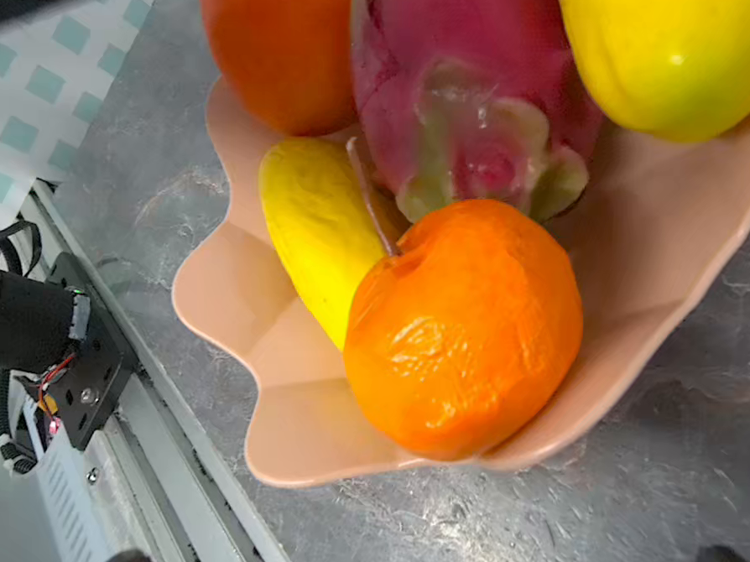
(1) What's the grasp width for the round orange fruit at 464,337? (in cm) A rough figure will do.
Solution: 6
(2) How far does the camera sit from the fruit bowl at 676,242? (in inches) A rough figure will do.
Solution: 6
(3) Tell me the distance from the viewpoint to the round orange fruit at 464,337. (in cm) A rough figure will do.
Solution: 12
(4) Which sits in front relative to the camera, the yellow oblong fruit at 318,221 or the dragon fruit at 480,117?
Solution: dragon fruit
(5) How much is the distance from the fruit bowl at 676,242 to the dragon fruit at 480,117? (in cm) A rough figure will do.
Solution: 6
